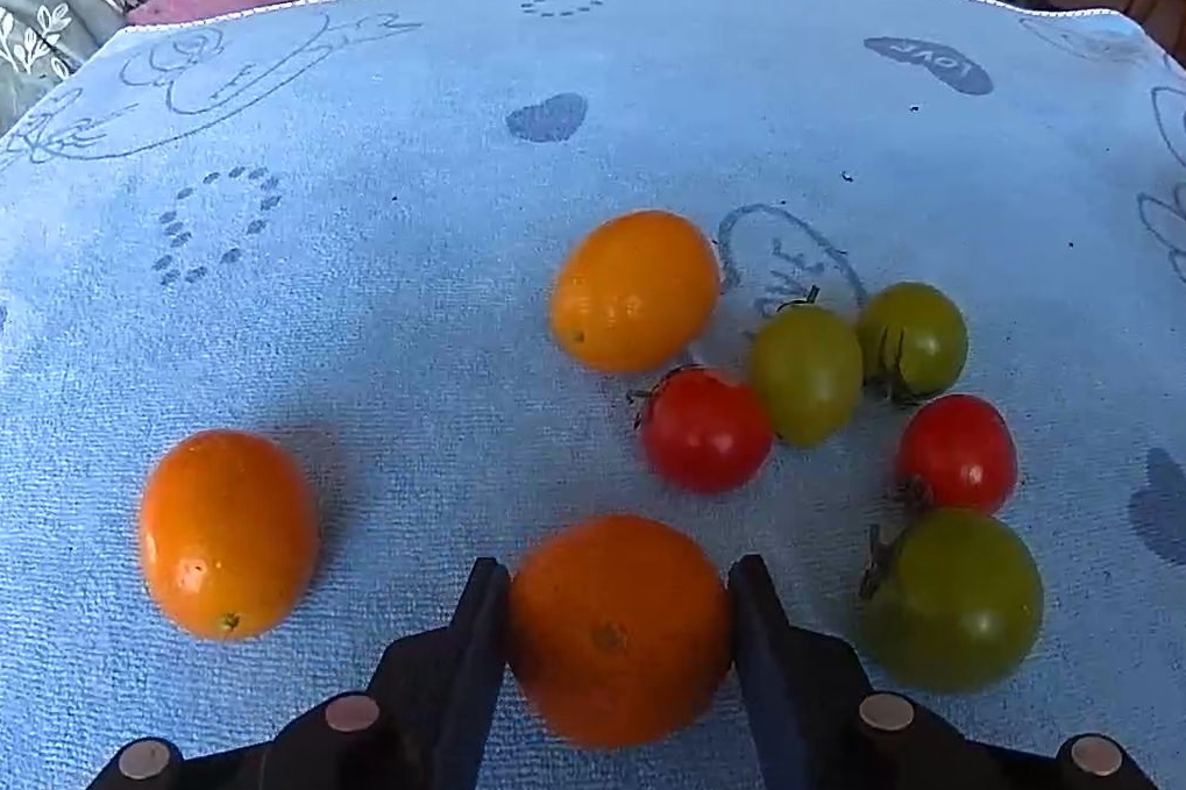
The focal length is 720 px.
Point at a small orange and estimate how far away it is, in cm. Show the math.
Pixel: (636, 290)
Edge pixels: (572, 356), (697, 230)
Size in the image = sqrt((697 - 572)**2 + (356 - 230)**2) = 177 px
Actual size ~ 4.3 cm
Depth = focal length * actual size / size in the image = 720 * 4.3 / 177 = 17.5 cm
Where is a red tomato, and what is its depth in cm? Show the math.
Pixel: (707, 436)
Edge pixels: (648, 405), (764, 460)
Size in the image = sqrt((764 - 648)**2 + (460 - 405)**2) = 128 px
Actual size ~ 2.7 cm
Depth = focal length * actual size / size in the image = 720 * 2.7 / 128 = 15.2 cm
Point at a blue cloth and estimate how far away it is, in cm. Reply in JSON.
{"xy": [306, 226], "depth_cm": 21.3}
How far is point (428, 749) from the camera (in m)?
0.072
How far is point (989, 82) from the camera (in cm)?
31.6
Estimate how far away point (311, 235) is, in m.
0.210
